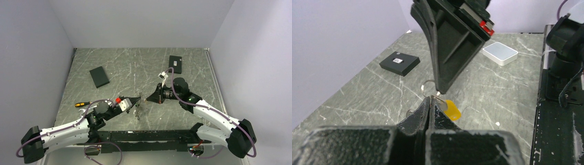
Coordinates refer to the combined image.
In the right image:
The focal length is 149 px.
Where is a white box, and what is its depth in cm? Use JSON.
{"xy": [500, 52], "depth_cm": 50.4}
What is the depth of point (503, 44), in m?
0.538
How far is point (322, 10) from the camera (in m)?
0.536
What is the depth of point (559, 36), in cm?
32.0
